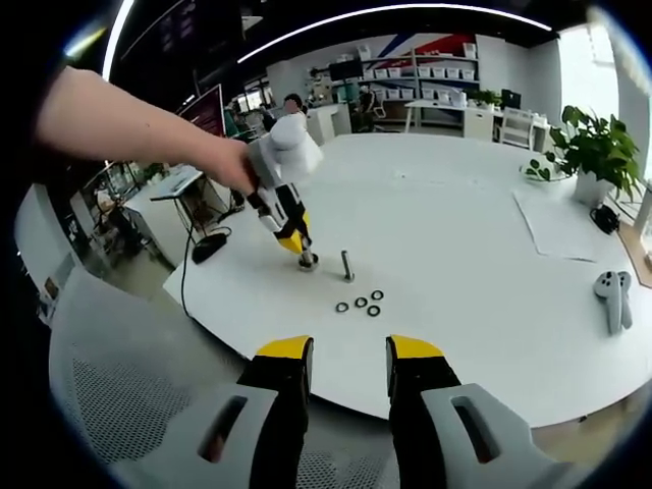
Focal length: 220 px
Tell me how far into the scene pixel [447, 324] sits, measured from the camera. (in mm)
around 254 mm
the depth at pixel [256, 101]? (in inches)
around 175.2 in
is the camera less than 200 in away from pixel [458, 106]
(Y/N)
Y
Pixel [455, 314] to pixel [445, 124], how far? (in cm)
around 493.9 cm
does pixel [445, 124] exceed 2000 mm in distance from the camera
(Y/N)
Y
